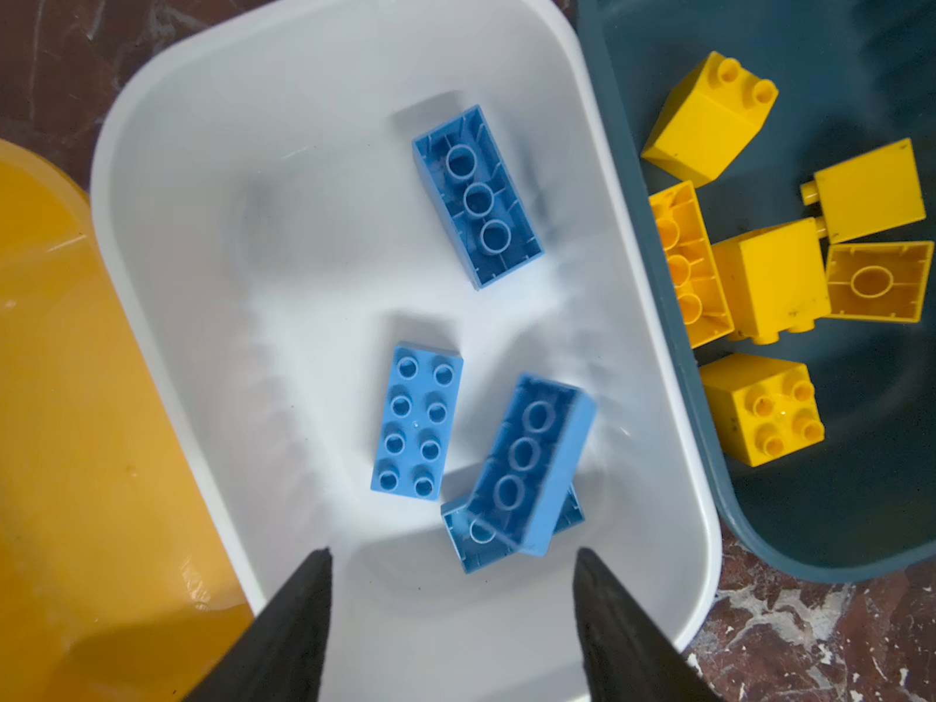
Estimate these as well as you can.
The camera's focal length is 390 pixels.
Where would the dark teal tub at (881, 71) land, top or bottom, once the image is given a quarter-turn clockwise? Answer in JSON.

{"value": "bottom"}

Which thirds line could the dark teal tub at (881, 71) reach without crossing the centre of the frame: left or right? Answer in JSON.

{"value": "right"}

